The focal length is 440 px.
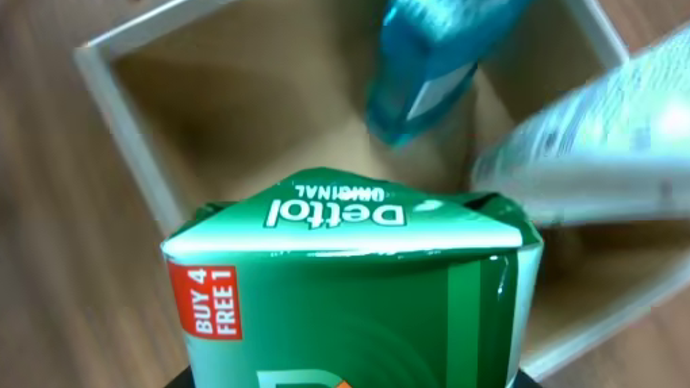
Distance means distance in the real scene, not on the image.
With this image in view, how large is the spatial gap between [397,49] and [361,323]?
5.15 inches

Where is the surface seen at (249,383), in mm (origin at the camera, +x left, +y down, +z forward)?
(13, 27, 62)

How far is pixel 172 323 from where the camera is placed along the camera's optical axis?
255 millimetres

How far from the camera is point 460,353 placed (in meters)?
0.060

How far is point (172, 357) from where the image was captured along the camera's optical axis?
0.253 metres

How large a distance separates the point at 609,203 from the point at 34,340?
29.5 centimetres

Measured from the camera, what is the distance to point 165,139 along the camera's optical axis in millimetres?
226

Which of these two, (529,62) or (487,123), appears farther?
(487,123)

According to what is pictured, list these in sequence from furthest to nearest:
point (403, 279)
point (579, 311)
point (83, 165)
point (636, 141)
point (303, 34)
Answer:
point (83, 165) > point (303, 34) > point (579, 311) > point (636, 141) > point (403, 279)

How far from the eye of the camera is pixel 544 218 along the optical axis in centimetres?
17.4

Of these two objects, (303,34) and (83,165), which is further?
(83,165)

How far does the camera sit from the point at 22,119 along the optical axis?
268mm

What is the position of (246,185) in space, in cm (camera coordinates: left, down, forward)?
(5.7, -0.5, 26.1)

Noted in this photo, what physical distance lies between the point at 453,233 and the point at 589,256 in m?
0.222

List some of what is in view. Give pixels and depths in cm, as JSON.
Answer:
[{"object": "green soap pack", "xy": [348, 314], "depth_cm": 5.9}]

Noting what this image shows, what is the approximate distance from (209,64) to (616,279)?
216 millimetres

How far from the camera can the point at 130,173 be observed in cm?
26.5

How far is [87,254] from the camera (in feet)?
0.849
